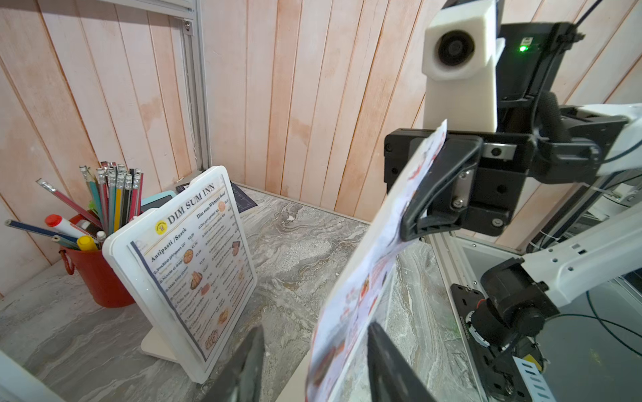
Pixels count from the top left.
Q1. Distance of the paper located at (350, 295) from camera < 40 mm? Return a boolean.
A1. false

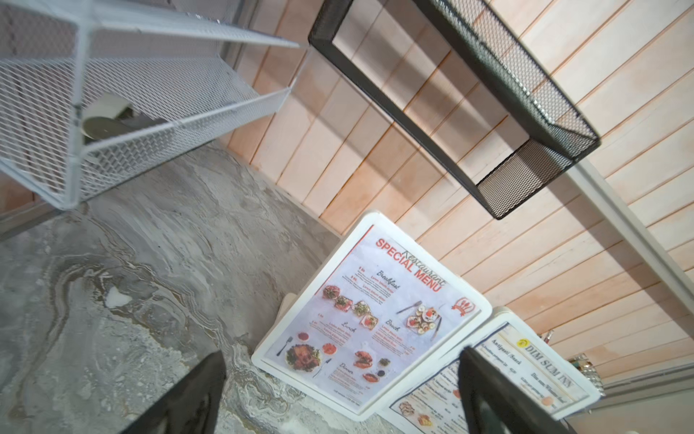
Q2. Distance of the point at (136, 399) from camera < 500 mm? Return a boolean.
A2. true

